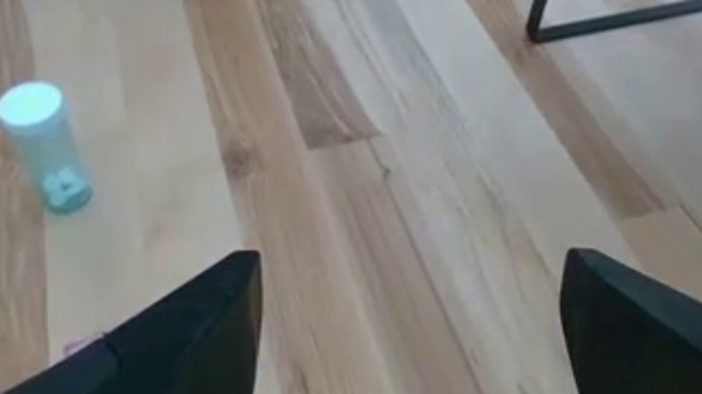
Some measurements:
### nearer the camera? the spot at (212, 14) or the spot at (487, 294)
Options: the spot at (212, 14) | the spot at (487, 294)
the spot at (487, 294)

### Measure the spot at (487, 294) to the spot at (166, 83), straight line.
Options: 40.5 cm | 21.0 cm
21.0 cm

### Tell me the distance between the camera and the spot at (620, 186).
Options: 63.1 cm | 35.9 cm | 111.1 cm | 195.6 cm
35.9 cm

### Distance of the spot at (151, 257) from the lens?
Options: 9.1 cm | 13.9 cm | 32.1 cm | 21.1 cm
32.1 cm

### How far is the spot at (151, 257) to the spot at (576, 157)?
Options: 76.8 cm | 50.6 cm | 21.9 cm | 33.3 cm
21.9 cm

### please estimate depth for the spot at (166, 83)
Options: 39.3 cm | 151.4 cm | 77.1 cm | 297.2 cm
39.3 cm

### Depth estimate for the spot at (576, 157), please.
Options: 74.7 cm | 36.9 cm
36.9 cm

### Distance of the spot at (323, 94) from the lens?
Options: 78.0 cm | 155.3 cm | 309.5 cm | 39.1 cm
39.1 cm

